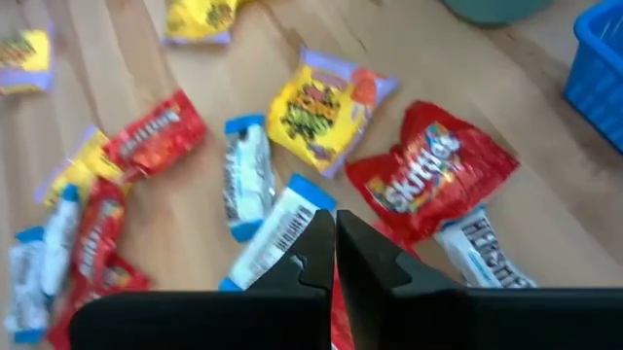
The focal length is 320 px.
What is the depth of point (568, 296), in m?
0.04
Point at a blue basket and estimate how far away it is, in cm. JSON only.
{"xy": [594, 92], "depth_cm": 14.8}
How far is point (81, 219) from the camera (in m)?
0.25
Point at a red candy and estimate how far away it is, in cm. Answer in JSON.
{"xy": [424, 183], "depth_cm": 17.0}
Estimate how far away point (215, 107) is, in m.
0.26
